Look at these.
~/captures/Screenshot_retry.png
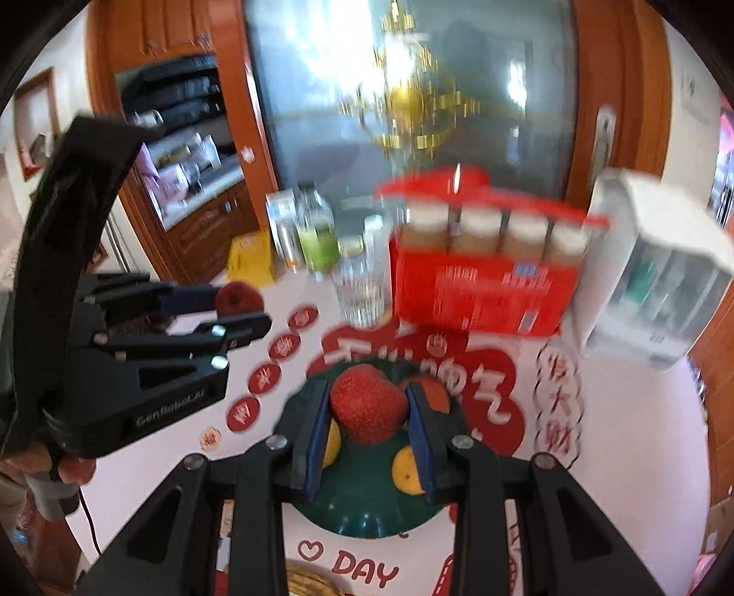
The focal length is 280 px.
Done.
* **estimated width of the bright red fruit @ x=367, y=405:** 31 mm
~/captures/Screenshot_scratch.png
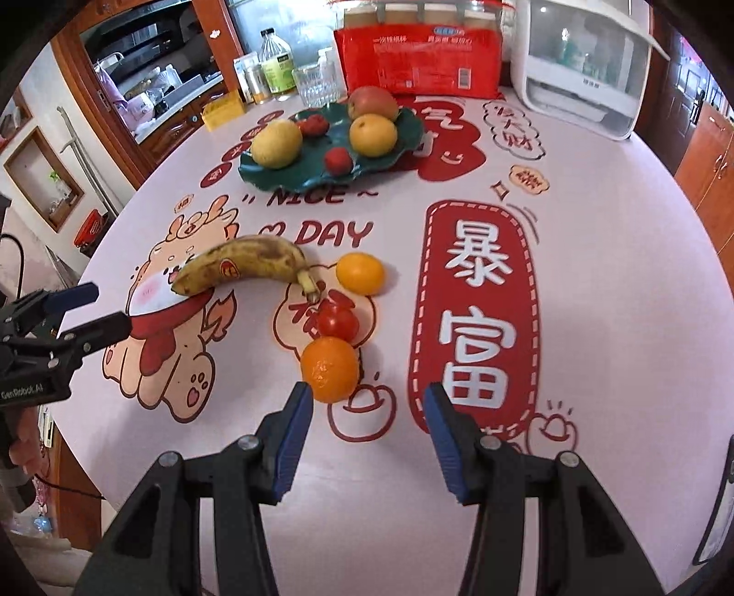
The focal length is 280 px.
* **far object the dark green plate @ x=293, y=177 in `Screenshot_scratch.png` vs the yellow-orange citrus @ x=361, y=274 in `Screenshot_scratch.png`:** The dark green plate
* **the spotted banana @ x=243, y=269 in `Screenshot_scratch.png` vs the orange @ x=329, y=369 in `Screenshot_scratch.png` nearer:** The orange
